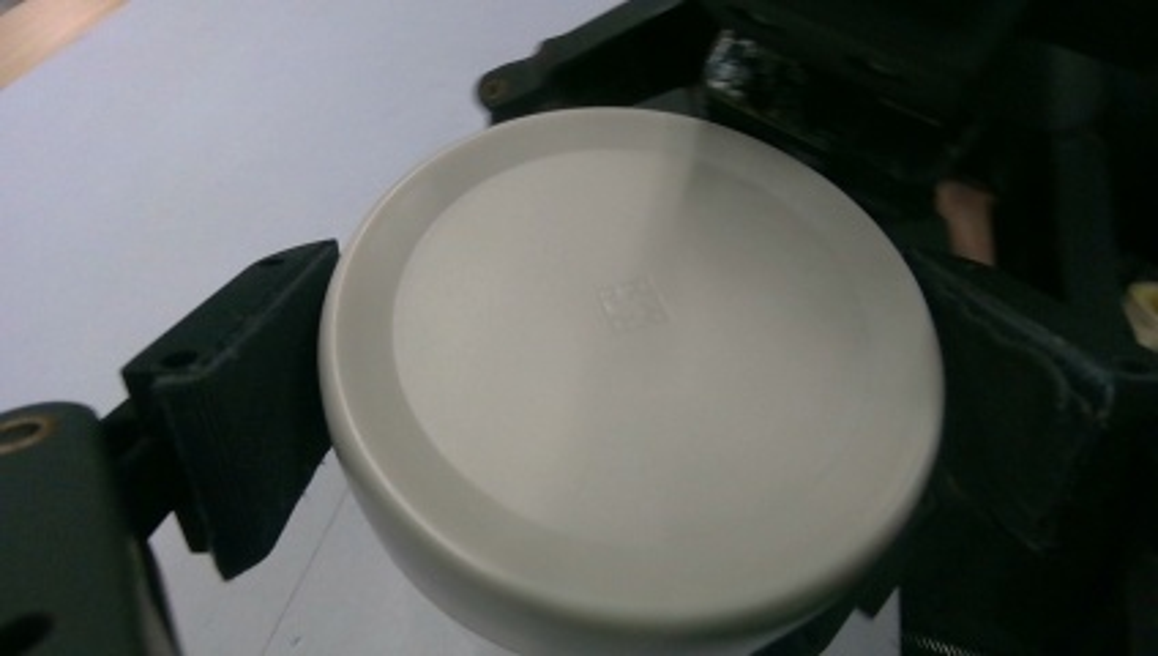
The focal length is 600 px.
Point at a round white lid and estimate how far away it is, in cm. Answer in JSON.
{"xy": [634, 381], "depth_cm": 7.9}
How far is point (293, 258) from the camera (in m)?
0.089
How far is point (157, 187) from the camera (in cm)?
30.1
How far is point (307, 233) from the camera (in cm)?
28.8
